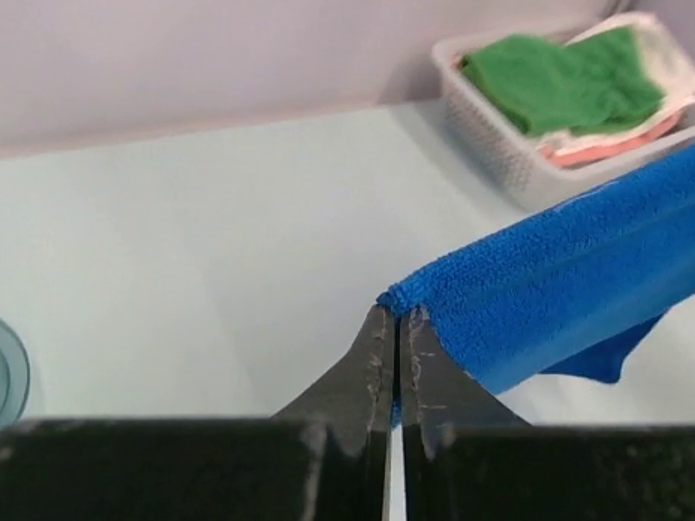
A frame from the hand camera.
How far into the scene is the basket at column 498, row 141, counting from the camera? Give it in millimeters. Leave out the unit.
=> 690
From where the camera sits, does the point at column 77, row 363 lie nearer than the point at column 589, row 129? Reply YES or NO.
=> YES.
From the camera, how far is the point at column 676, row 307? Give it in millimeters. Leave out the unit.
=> 670
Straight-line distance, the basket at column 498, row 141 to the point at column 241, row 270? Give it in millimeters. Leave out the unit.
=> 338
